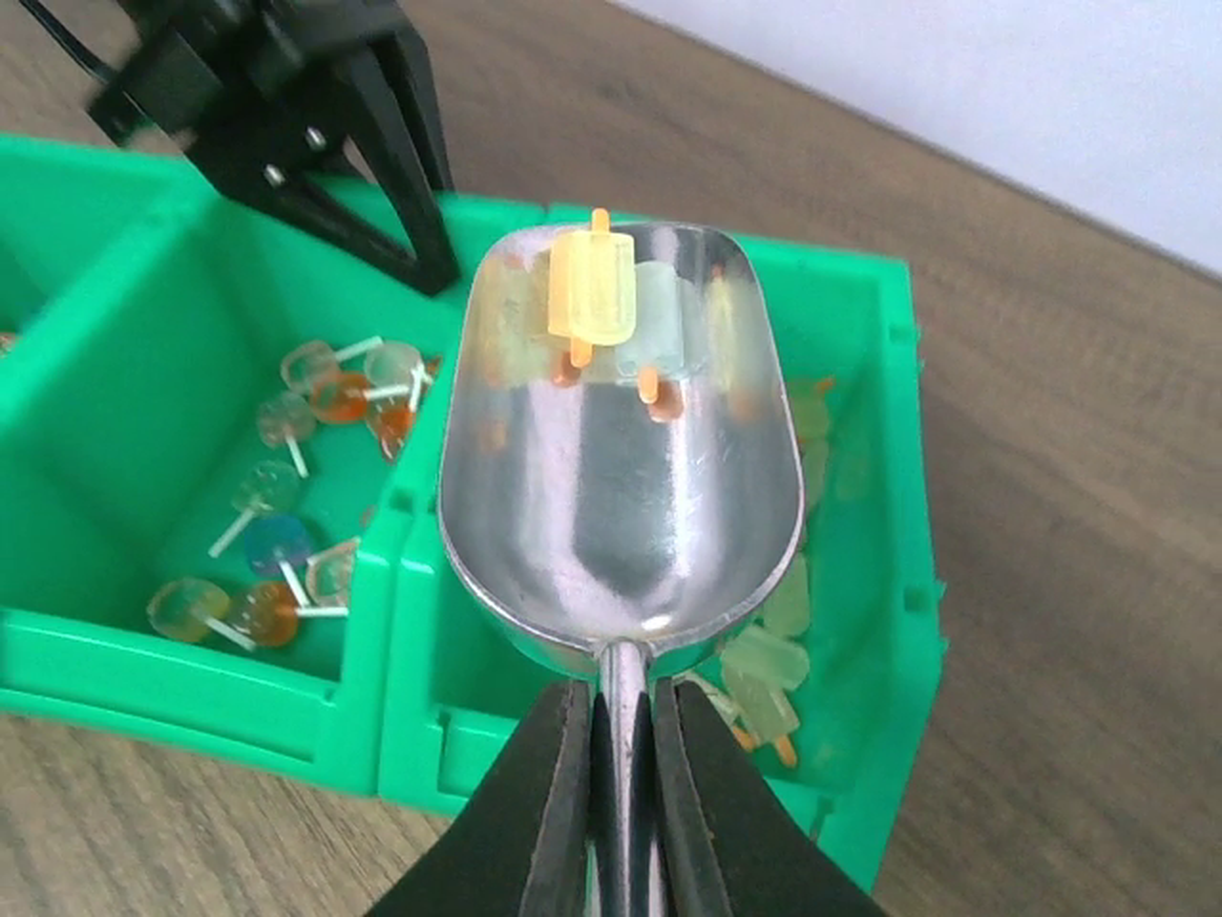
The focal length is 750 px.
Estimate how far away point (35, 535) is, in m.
0.203
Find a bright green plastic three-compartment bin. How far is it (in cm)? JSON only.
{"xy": [155, 297], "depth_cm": 23.4}
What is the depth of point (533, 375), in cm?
13.7
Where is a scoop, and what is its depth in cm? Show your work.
Location: (621, 535)
Edge pixels: (467, 585), (793, 550)
Apparent span = √((793 - 467)² + (585 - 550)²) = 328 px
Real span ≈ 5.0 cm
Distance = focal length × real span / apparent span = 750 × 5.0 / 328 = 11.4 cm
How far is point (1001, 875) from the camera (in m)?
0.204
